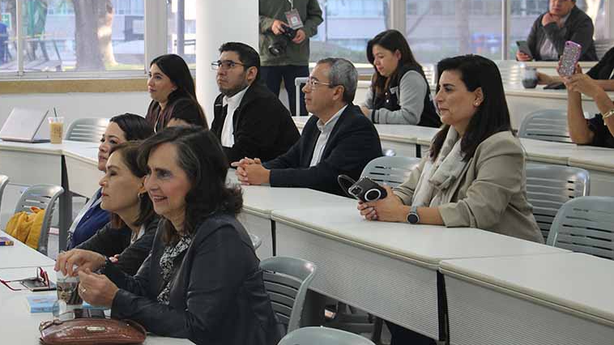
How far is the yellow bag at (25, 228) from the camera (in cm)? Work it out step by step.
Edges: (35, 207), (27, 246)
Physical size ≈ 19.0 cm
Apparent size = √((35 − 27)² + (246 − 207)²) = 40 px
Focal length ≈ 990 px
Distance from the camera = focal length × physical size ÷ apparent size = 990 × 19.0 ÷ 40 = 470.2 cm
